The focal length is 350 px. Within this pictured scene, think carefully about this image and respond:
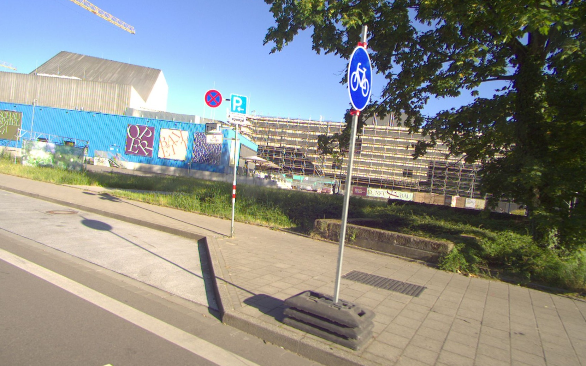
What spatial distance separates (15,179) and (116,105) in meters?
63.8

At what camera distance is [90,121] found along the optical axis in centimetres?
5384

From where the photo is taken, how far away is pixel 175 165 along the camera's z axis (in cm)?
5253

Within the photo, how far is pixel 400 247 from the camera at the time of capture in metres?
7.70

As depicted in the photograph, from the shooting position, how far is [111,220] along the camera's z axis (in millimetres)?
9779

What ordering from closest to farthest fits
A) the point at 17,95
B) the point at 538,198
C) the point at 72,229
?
the point at 538,198, the point at 72,229, the point at 17,95

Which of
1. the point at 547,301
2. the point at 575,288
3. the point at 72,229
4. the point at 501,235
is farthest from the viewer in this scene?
the point at 501,235

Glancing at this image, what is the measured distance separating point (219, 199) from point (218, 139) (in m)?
4.20

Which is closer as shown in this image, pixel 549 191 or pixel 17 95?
pixel 549 191

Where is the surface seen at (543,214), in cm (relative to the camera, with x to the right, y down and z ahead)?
(495, 60, 689)

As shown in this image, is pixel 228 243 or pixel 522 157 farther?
pixel 522 157

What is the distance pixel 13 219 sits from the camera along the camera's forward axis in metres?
8.43

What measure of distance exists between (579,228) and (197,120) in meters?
57.4

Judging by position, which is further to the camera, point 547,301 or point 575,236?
point 575,236

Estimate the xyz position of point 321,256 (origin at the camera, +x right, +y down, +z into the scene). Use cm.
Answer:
(59, 143, 704)

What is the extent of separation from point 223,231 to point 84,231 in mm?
3152

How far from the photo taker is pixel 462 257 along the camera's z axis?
22.7ft

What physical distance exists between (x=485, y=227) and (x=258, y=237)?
8993mm

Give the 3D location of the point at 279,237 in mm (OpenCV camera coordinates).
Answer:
(-338, 1326, 8704)

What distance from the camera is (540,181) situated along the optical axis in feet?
22.2

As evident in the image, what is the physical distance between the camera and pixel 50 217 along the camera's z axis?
912 centimetres

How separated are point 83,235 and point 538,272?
9397 millimetres

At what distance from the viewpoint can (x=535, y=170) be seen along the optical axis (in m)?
6.81
